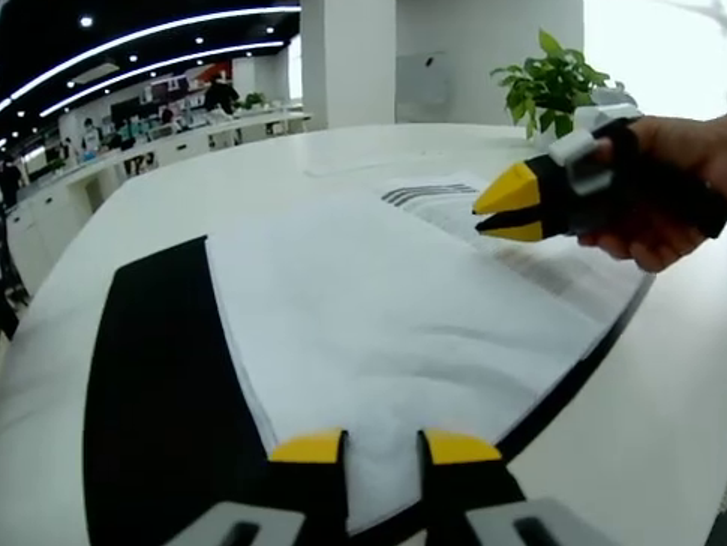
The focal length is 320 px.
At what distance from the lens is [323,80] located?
95.05 inches

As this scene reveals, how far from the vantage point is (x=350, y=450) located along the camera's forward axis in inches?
4.46

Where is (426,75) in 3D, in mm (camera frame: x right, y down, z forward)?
(645, -2156, 2905)

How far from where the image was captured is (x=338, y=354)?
16.0 centimetres

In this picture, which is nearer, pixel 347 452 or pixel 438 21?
pixel 347 452

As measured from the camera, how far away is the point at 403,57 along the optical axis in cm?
304.8

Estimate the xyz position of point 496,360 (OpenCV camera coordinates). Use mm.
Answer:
(67, 44, 145)

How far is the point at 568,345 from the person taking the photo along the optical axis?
14.5cm

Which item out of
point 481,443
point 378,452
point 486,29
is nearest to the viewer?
point 481,443

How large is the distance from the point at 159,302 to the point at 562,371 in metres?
0.276

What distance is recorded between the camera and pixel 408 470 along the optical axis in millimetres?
104

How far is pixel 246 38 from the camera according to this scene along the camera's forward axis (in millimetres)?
4894

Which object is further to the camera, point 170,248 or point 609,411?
point 170,248

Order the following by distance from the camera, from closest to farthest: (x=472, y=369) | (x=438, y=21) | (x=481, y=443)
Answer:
(x=481, y=443)
(x=472, y=369)
(x=438, y=21)

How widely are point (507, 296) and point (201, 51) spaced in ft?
24.147

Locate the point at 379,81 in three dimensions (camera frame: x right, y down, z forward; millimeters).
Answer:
(129, -1826, 2615)

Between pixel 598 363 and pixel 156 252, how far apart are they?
0.396 meters

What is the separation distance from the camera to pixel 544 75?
0.647 meters

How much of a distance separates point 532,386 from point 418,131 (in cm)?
95.0

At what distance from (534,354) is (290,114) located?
9.120ft

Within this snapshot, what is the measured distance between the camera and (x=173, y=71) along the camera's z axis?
4707 mm

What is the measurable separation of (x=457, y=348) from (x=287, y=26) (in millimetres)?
7149

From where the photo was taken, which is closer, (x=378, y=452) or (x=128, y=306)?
(x=378, y=452)
